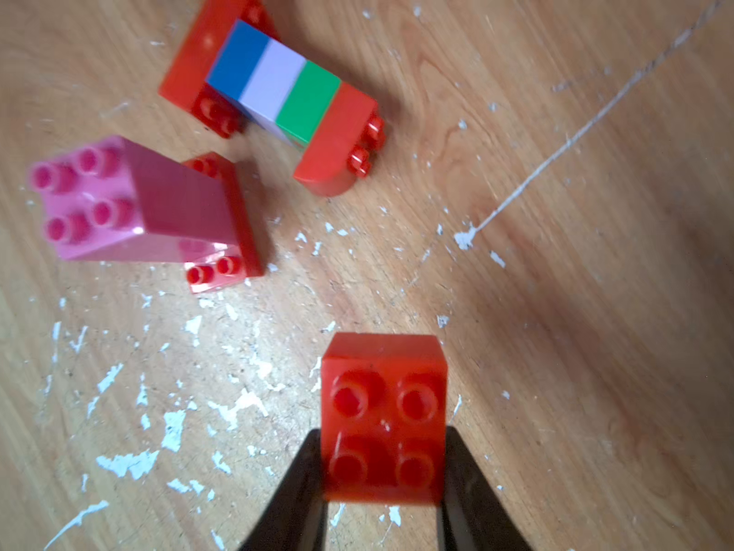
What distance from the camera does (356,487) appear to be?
2.90 inches

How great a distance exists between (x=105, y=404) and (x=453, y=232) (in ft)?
0.747

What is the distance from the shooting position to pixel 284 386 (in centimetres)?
18.2

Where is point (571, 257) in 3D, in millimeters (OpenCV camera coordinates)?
(112, -9, 162)

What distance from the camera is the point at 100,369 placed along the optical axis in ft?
0.641

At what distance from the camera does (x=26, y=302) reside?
201 mm

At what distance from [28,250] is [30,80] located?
9.8 cm

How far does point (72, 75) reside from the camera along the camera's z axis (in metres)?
0.195

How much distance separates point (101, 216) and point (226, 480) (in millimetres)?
154

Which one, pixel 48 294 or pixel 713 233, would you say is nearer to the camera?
pixel 713 233

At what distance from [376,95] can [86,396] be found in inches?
9.45

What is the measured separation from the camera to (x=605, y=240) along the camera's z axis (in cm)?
15.9

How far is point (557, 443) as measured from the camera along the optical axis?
6.48 inches

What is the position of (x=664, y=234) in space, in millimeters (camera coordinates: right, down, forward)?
(160, -20, 156)

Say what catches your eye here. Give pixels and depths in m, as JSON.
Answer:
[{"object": "single red brick", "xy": [382, 405], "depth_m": 0.074}]

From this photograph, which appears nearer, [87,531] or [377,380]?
[377,380]

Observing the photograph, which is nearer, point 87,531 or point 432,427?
point 432,427

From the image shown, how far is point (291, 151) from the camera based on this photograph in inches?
7.06
